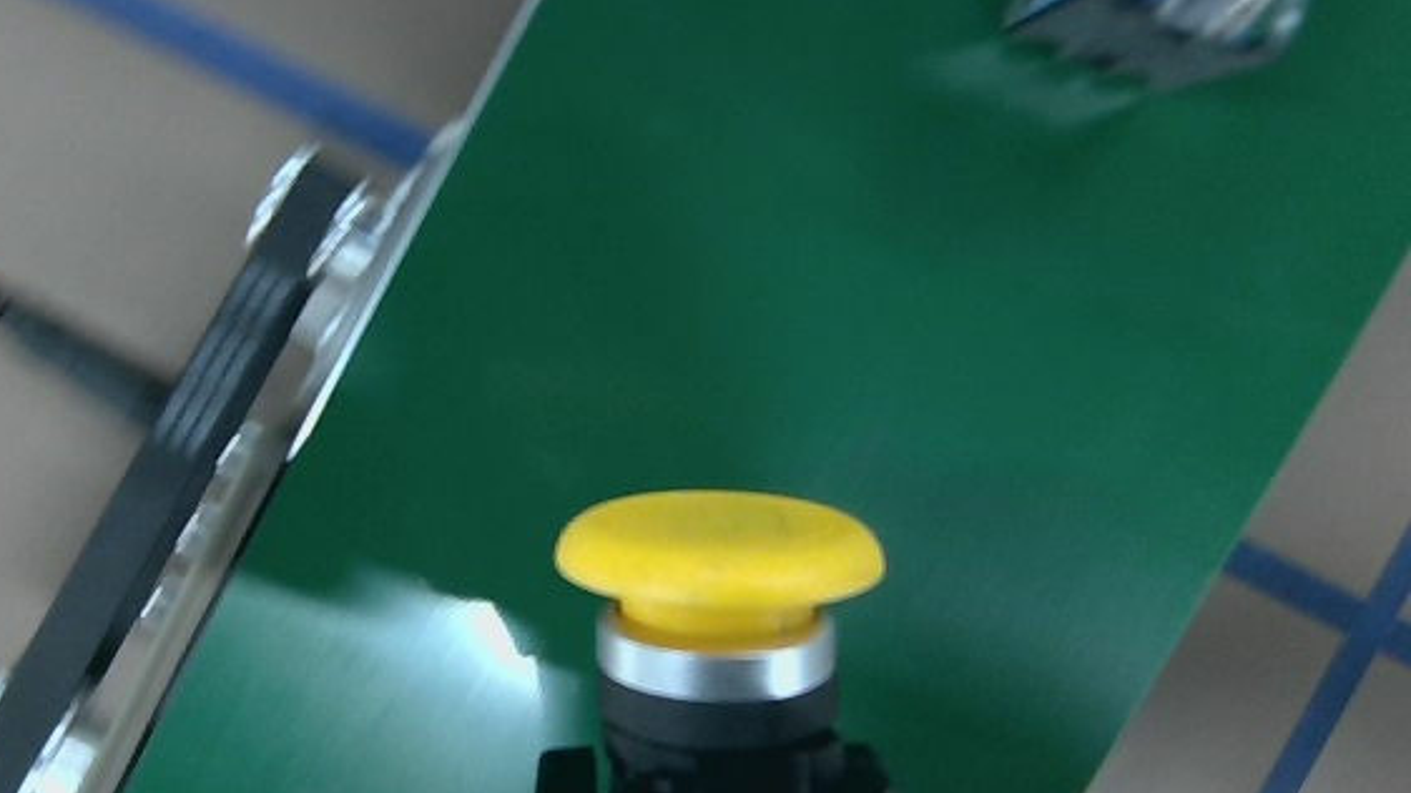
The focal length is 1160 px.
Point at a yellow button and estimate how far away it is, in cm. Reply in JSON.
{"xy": [721, 570], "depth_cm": 12.6}
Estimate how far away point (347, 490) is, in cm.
18.7
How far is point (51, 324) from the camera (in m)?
0.246
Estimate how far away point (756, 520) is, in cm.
13.2
